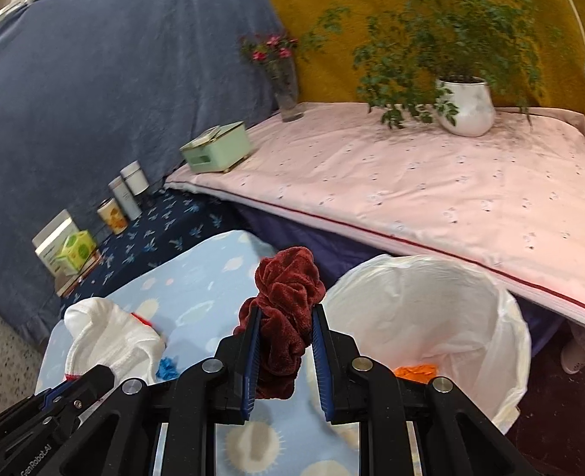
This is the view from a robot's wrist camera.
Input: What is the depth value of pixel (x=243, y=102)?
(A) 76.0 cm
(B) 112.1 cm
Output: B
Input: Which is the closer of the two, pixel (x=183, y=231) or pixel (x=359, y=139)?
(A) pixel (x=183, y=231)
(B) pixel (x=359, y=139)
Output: B
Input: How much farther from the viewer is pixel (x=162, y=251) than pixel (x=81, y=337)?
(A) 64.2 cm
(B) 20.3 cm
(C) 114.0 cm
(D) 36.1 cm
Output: A
